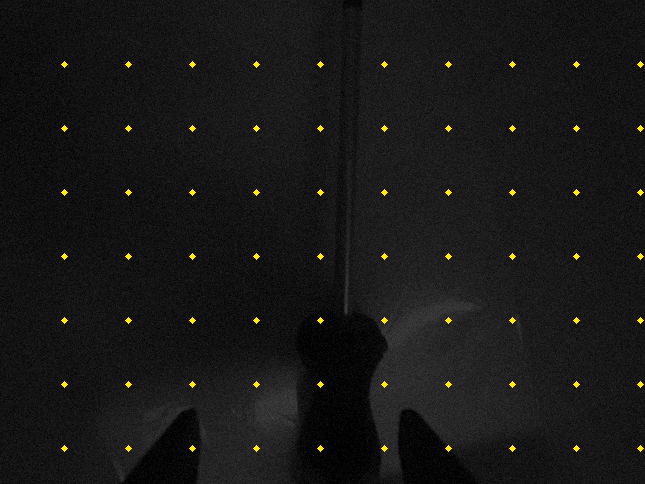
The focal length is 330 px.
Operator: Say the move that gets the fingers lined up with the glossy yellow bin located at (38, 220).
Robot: Slide 91 millimetres to the left and 44 millimetres up.
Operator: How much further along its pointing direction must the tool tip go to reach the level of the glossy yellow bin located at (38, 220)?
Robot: Roughly 48 millimetres ahead of the tips.
